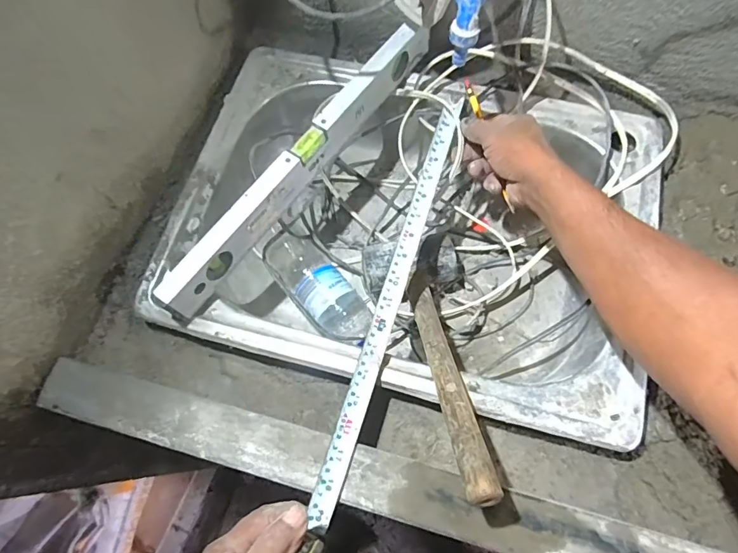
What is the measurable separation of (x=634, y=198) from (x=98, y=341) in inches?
25.18

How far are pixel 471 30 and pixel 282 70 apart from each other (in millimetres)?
301

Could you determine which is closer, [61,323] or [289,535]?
[289,535]

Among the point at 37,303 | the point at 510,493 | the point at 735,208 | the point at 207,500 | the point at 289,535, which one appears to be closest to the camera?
the point at 289,535

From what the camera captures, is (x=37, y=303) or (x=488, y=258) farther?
(x=488, y=258)

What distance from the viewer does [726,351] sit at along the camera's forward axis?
11.81 inches

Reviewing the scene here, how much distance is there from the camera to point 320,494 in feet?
1.331

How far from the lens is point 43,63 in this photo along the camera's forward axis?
38.2 cm

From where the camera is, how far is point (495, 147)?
0.473 m

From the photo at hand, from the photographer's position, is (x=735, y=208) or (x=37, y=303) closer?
(x=37, y=303)

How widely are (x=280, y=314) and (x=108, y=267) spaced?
0.213 metres

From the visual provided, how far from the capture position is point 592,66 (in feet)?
1.854

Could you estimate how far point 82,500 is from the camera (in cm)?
109.7

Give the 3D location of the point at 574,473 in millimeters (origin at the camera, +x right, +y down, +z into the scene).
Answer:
(206, 197, 452)

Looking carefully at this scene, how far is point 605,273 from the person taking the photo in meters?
0.383

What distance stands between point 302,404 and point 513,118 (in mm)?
388

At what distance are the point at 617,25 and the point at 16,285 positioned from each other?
690mm

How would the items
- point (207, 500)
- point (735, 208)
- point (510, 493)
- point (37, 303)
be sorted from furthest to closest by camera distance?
point (207, 500), point (735, 208), point (37, 303), point (510, 493)

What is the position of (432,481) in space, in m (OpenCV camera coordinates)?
(0.058, 0.186, 0.410)

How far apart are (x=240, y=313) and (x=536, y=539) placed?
356 millimetres

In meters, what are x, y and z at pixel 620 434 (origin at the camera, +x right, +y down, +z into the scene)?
(0.236, 0.149, 0.424)

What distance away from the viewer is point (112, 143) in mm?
470

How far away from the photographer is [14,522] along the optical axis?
1060 millimetres
